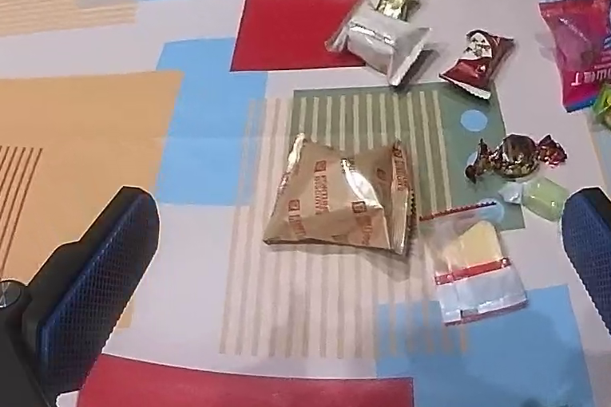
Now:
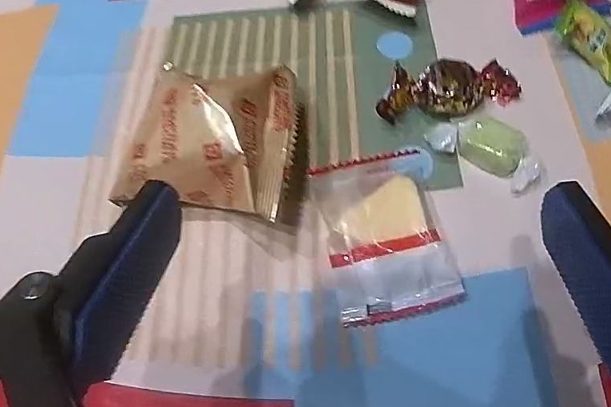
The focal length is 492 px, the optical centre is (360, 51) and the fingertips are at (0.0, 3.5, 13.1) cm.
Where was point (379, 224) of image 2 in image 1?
[470, 254]
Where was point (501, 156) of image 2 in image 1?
[552, 205]
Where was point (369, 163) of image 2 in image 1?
[460, 211]
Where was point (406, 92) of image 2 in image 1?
[486, 160]
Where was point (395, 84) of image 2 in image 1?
[479, 155]
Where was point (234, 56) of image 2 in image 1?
[350, 126]
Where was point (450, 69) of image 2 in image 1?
[518, 143]
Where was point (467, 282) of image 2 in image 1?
[529, 294]
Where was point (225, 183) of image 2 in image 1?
[364, 229]
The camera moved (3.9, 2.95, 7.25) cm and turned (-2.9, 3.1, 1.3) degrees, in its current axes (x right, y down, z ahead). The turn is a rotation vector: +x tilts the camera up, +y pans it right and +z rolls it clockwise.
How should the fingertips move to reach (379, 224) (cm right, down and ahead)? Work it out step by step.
In image 1: (470, 254)
Lens distortion: too large to triangulate
Depth by eye ≈ 16.8 cm
Right of the camera ≈ 0.7 cm
Down from the camera ≈ 6.2 cm
Offset = (right, down, depth) - fingertips = (0.7, 6.2, 16.8) - (0.0, 3.5, 13.1) = (0.7, 2.7, 3.7) cm
Between the fingers? no
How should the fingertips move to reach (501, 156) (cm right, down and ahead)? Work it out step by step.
In image 1: (552, 205)
Lens distortion: too large to triangulate
Depth by eye ≈ 18.4 cm
Right of the camera ≈ 5.5 cm
Down from the camera ≈ 4.1 cm
Offset = (right, down, depth) - fingertips = (5.5, 4.1, 18.4) - (0.0, 3.5, 13.1) = (5.5, 0.6, 5.3) cm
Between the fingers? no
